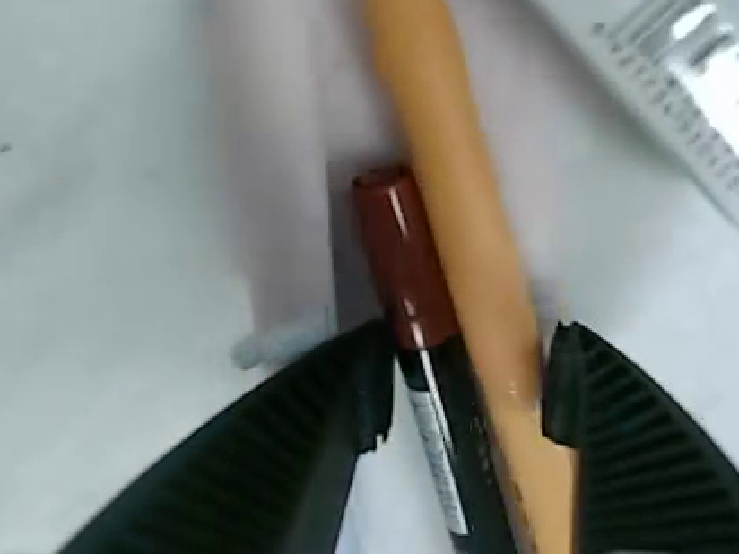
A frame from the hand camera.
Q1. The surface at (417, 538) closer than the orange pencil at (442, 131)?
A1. No

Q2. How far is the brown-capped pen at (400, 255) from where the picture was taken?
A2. 12.5 centimeters

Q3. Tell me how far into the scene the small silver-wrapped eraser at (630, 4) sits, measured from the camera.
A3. 11.0 centimeters

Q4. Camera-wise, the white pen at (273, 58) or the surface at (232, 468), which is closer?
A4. The surface at (232, 468)

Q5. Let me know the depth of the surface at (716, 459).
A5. 9.5 centimeters

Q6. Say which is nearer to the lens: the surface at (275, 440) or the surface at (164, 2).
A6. The surface at (275, 440)

